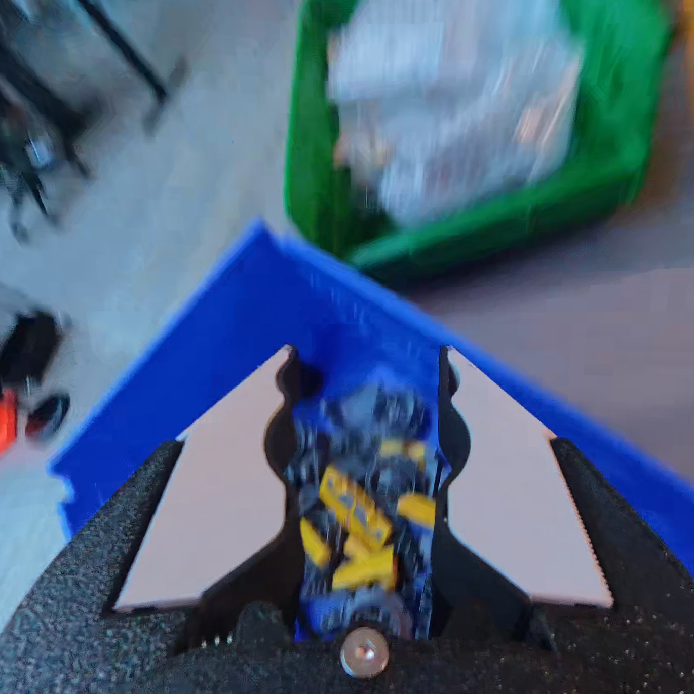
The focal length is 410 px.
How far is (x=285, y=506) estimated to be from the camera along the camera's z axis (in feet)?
0.246

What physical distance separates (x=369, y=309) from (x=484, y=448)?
0.152 meters

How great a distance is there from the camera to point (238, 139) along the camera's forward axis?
224.1cm

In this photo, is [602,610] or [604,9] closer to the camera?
[602,610]

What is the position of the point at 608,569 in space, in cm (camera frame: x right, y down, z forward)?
(4.3, 3.6, 5.9)

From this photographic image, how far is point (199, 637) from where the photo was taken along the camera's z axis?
5.6cm

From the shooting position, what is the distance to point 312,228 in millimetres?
299

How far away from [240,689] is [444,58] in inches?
14.67

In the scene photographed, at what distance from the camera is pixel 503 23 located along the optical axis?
31.9 cm

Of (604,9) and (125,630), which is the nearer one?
(125,630)

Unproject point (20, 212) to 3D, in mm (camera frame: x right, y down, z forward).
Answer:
(-2155, -857, 3050)

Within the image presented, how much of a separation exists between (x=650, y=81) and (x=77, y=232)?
3067 mm

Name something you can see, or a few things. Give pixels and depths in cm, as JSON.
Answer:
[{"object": "blue bin", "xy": [227, 344], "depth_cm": 30.5}]

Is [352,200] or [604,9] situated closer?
[604,9]

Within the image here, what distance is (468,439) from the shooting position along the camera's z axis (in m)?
0.092

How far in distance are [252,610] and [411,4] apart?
0.416m

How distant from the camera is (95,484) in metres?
0.284

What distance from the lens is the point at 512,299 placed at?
285 millimetres
